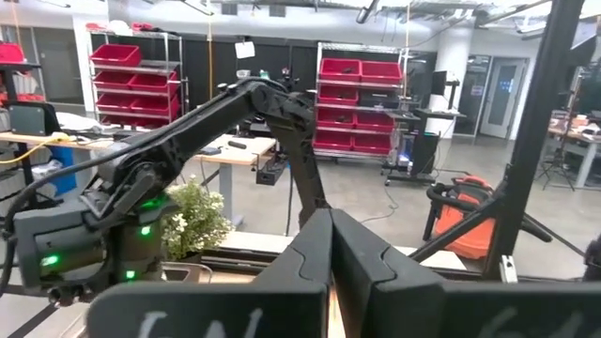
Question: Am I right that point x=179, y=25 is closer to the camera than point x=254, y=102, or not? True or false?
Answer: False.

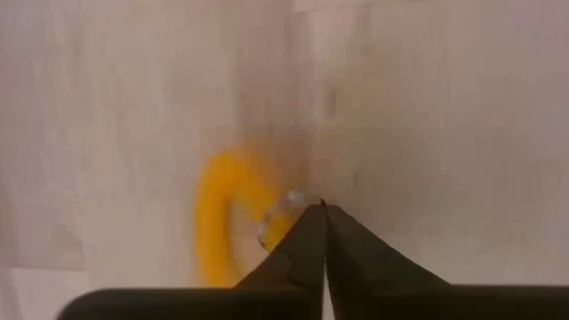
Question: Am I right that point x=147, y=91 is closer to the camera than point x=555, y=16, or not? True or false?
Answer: False.

